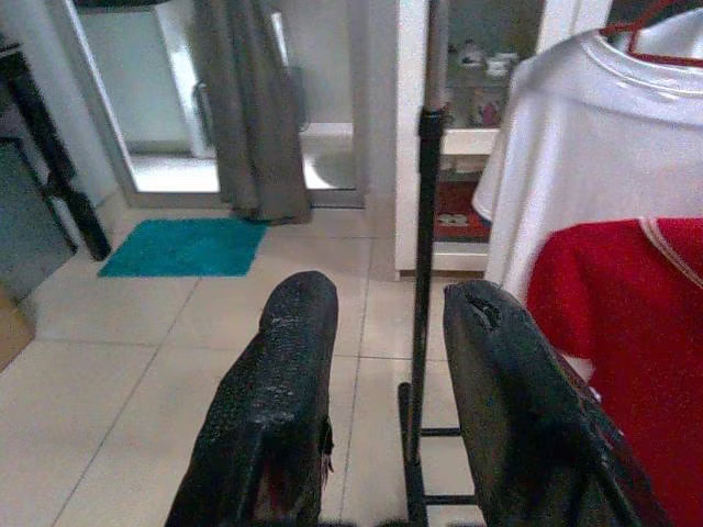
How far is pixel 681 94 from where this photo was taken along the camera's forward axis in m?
0.426

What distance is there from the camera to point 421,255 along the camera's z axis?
1.910ft

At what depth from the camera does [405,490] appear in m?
0.852

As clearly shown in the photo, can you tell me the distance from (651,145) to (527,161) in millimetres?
149

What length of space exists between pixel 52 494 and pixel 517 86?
1.112 metres

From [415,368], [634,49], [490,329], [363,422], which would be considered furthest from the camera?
[363,422]

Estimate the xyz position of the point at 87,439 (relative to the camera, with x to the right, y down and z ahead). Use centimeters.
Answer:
(-58.7, 38.9, 97.7)

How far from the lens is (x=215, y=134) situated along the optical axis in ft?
4.347

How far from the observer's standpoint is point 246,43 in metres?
1.158

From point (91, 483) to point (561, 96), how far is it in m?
1.076

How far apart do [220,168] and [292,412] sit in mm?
1413

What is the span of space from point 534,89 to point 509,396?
1.830 feet

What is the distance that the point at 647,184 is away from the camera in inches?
19.24

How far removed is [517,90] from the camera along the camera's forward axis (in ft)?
1.838

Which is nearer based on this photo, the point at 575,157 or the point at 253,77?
the point at 575,157

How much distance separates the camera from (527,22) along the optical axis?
0.917m

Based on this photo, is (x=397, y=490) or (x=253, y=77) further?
(x=253, y=77)

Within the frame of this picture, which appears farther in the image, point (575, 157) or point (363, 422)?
point (363, 422)

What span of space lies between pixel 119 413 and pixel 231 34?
38.32 inches

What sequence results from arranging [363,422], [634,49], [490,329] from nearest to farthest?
[490,329]
[634,49]
[363,422]

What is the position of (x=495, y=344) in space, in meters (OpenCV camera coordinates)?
(0.023, 0.013, 0.072)

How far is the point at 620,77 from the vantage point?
0.458 meters

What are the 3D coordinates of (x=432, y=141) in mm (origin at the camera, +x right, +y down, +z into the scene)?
(84, -132, 486)
